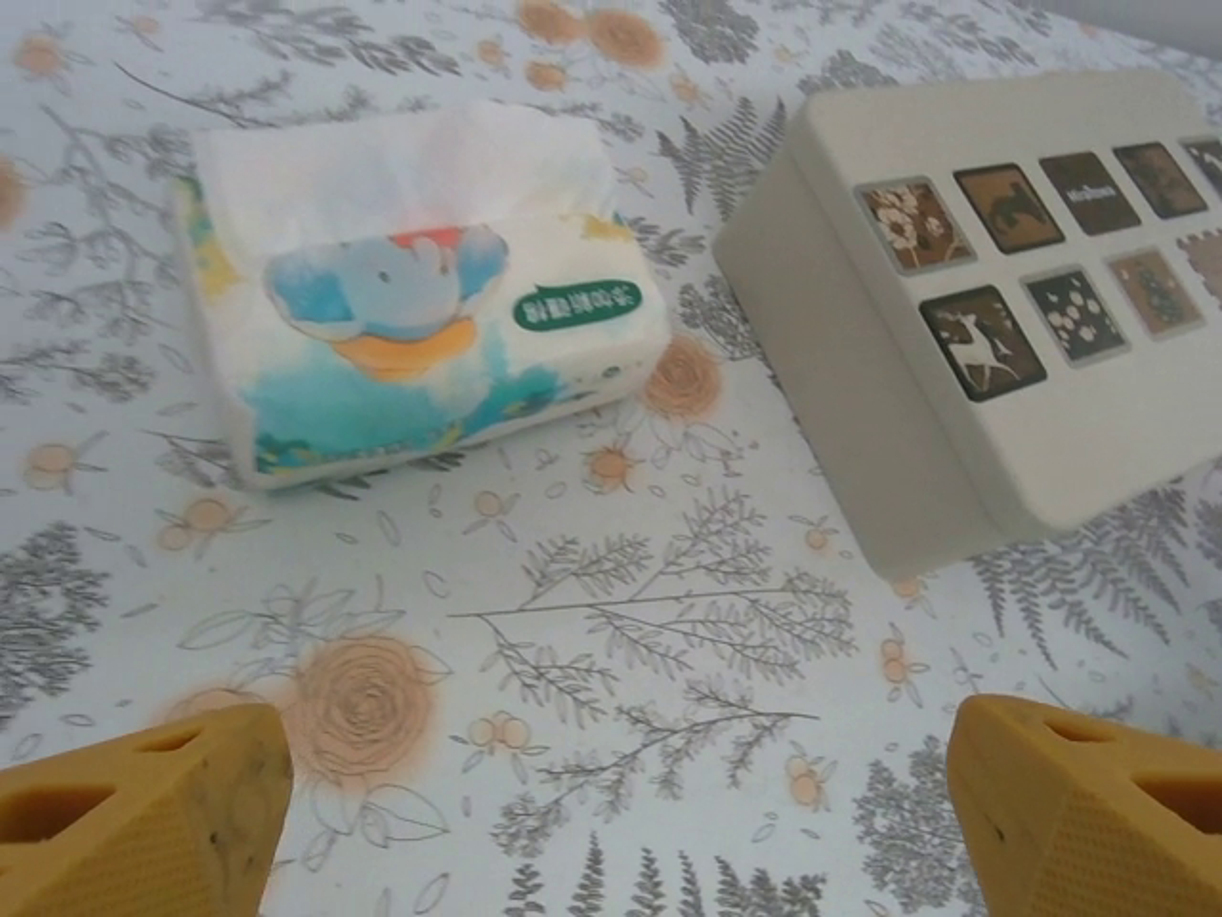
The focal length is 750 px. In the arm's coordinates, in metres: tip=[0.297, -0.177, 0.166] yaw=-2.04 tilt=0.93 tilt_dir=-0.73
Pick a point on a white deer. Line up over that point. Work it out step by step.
White deer: pixel (982, 354)
Where the gripper would land: (458, 785)
Gap right in the image ~ 0.154 m
Gap up in the image ~ 0.130 m
Image right, in the arm's axes = (cos(yaw), sin(yaw)) = (cos(-2.04), sin(-2.04)) = (-0.452, -0.892)
Image up, in the arm's axes = (-sin(yaw), cos(yaw)) = (0.892, -0.452)
Move = gap right * image right + gap up * image up = 0.154 * (-0.452, -0.892) + 0.130 * (0.892, -0.452) = (0.046, -0.196) m
Goal = tip + move = (0.297, -0.177) + (0.046, -0.196) = (0.343, -0.373) m
Length of the move = sqrt(0.046**2 + (-0.196)**2) = 0.201 m
Lined up to begin with (within 0.02 m)? 0.201 >= 0.02, so no
